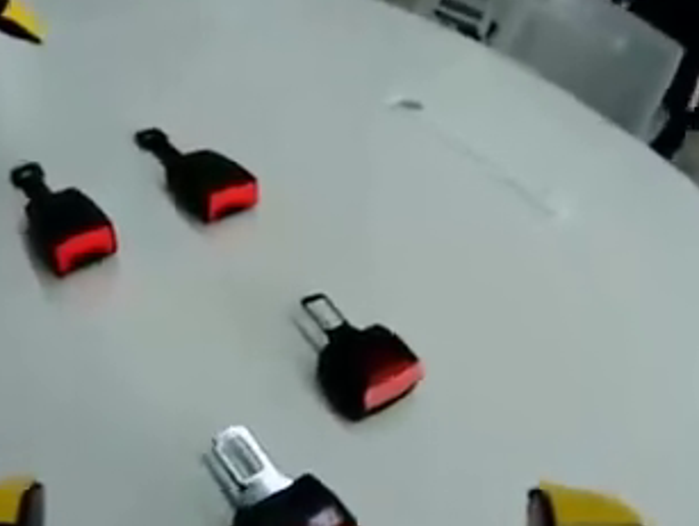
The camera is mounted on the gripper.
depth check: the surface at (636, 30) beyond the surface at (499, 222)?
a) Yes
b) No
a) Yes

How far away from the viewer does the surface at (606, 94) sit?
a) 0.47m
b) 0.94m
b) 0.94m

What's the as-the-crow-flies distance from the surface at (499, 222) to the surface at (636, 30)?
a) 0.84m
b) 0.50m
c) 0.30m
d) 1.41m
a) 0.84m

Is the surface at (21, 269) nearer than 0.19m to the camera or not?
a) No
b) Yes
a) No

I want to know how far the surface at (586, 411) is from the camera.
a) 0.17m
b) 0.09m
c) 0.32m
c) 0.32m

